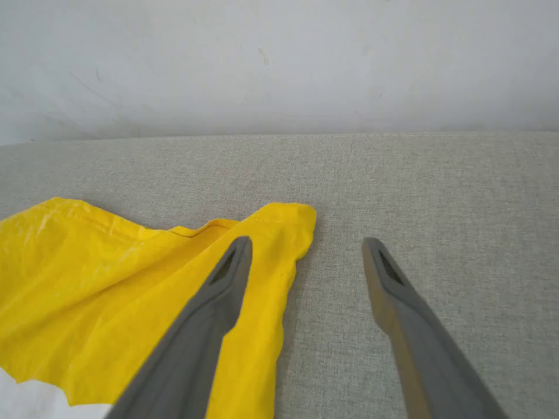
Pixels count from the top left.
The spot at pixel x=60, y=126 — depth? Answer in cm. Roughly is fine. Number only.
50
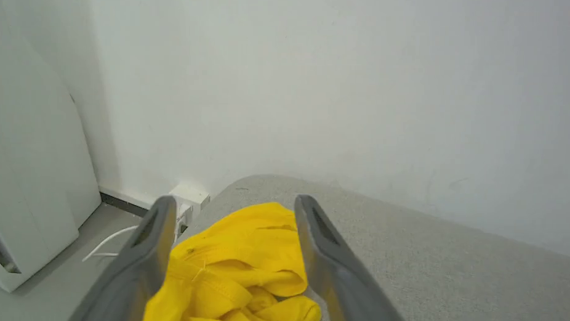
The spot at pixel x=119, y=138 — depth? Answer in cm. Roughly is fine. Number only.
76
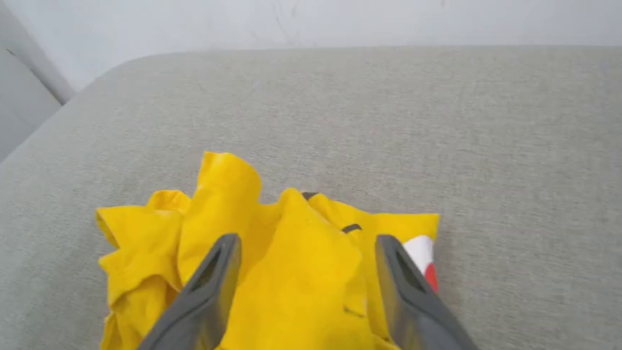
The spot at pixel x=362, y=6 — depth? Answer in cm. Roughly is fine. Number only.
55
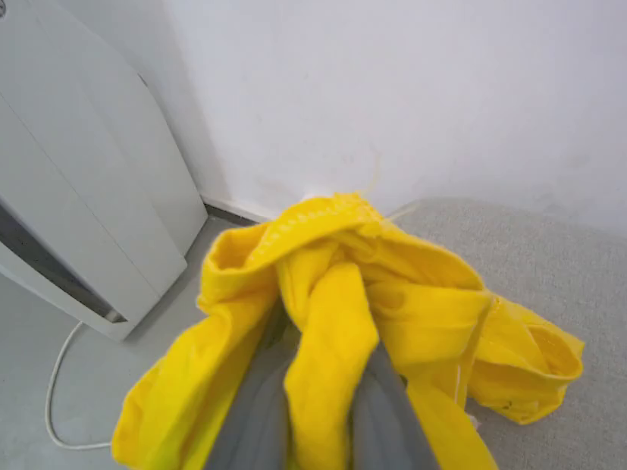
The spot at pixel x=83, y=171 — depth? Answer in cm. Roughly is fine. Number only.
56
